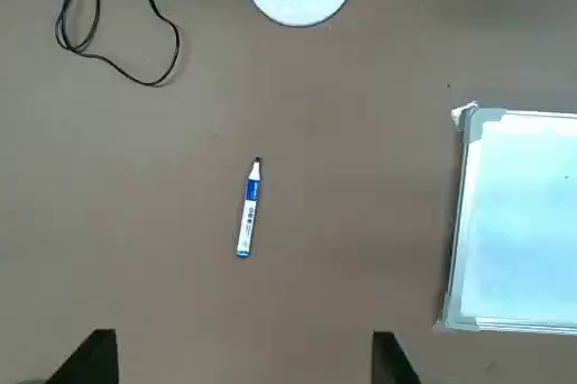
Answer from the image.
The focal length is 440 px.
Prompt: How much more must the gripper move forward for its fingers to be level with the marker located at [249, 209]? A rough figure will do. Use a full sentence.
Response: Along the tool axis, the marker located at [249, 209] sits beyond the tool tip by 42 centimeters.

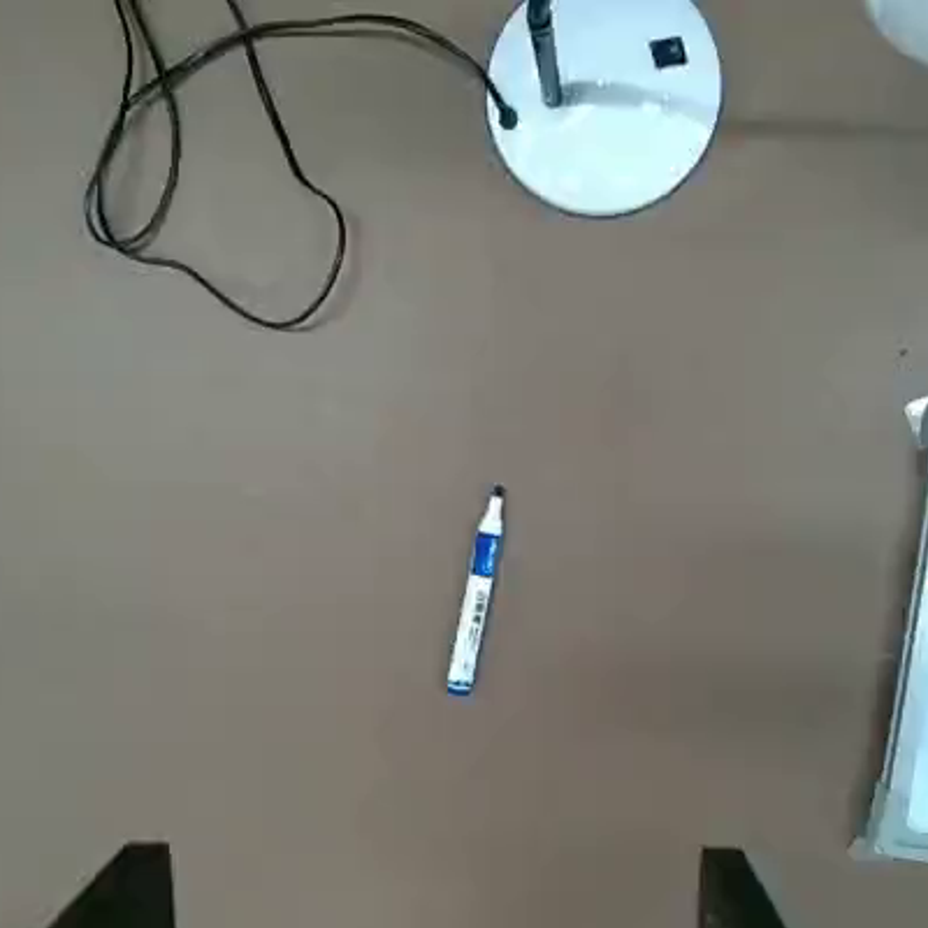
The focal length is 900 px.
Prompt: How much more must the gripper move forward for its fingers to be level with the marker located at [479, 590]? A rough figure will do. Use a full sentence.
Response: Along the tool axis, the marker located at [479, 590] sits beyond the tool tip by 42 centimeters.

